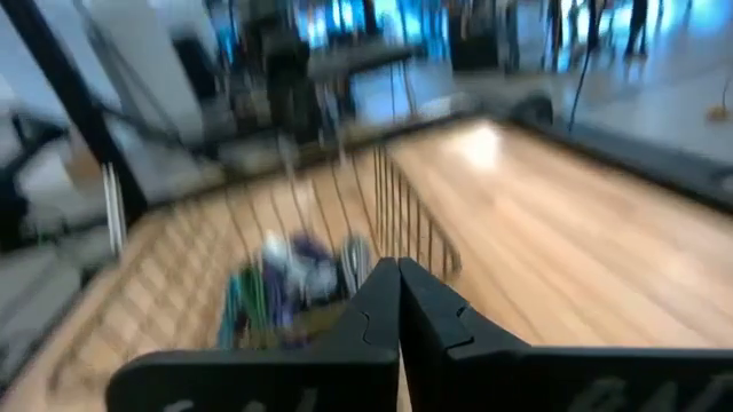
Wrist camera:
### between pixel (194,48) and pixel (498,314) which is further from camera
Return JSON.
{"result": "pixel (194,48)"}

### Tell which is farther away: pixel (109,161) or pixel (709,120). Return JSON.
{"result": "pixel (709,120)"}

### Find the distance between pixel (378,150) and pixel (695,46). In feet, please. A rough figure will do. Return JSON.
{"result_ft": 15}

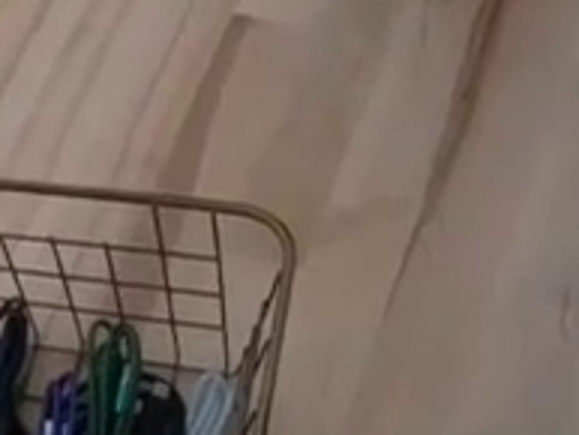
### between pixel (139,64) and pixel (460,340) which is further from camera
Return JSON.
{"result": "pixel (139,64)"}

